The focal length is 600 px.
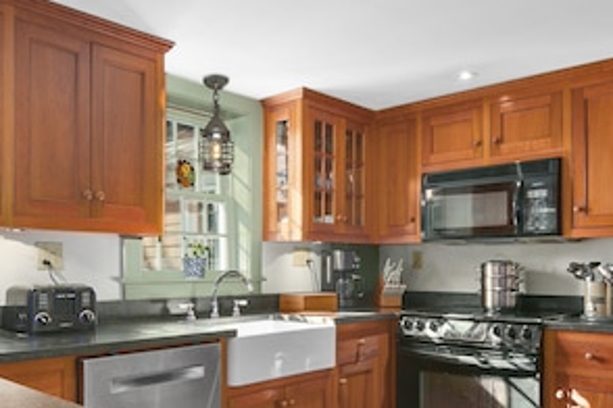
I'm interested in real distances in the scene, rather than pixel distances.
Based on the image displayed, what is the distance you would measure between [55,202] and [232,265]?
136 centimetres

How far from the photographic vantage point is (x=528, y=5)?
99.7 inches

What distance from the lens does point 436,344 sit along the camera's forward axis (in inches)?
129

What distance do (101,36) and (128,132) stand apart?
1.32ft

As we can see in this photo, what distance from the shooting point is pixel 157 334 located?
2337 millimetres

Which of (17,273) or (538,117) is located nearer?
(17,273)

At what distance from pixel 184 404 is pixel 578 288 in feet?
7.88

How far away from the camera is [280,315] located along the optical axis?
3450 mm

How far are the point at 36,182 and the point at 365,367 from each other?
1.97 metres

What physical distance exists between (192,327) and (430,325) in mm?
1400

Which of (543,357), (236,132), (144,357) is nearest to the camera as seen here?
(144,357)

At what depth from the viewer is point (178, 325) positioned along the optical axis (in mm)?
2667

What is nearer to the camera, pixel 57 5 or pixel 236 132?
pixel 57 5

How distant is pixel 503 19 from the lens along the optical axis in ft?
8.75

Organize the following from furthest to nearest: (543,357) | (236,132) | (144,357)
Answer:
(236,132), (543,357), (144,357)

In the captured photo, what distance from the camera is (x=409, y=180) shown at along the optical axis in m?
3.93

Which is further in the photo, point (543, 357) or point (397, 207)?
point (397, 207)

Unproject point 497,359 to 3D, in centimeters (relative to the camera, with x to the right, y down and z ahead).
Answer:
(96, 80, 302)

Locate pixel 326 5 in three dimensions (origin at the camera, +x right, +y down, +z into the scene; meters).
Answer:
(0.07, -0.78, 2.50)

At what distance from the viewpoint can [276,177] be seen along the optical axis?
3.69 meters

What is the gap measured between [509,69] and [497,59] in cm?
20

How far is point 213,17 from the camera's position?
259 cm

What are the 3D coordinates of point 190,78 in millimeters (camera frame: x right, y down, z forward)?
(-629, -663, 3317)
